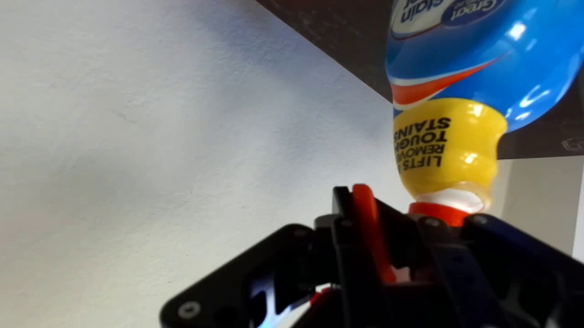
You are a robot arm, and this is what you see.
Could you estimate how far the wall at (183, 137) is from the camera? approximately 570 millimetres
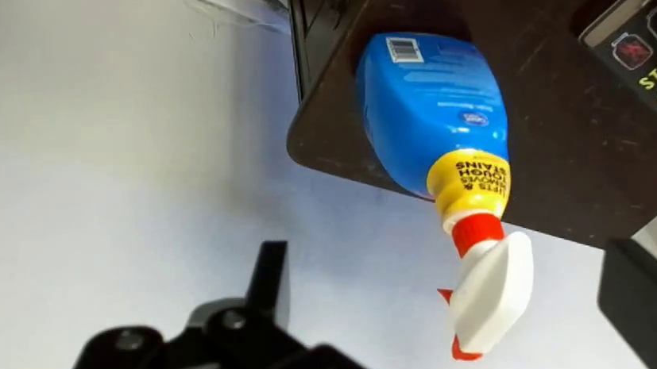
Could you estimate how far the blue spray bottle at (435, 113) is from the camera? approximately 424 millimetres
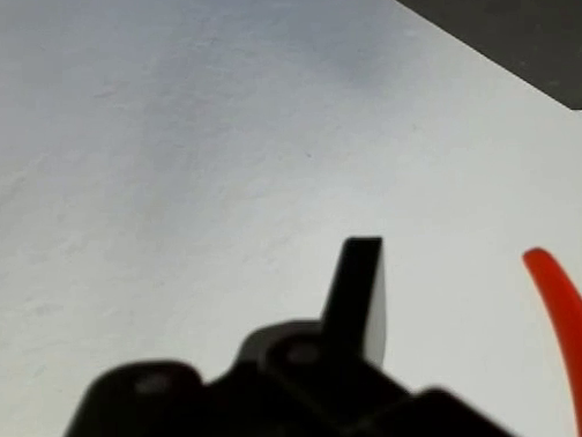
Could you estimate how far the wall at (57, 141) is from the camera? approximately 644 millimetres
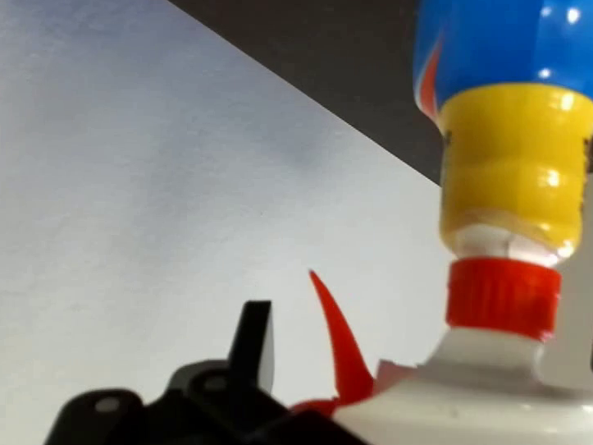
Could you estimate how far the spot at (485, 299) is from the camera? approximately 173 millimetres
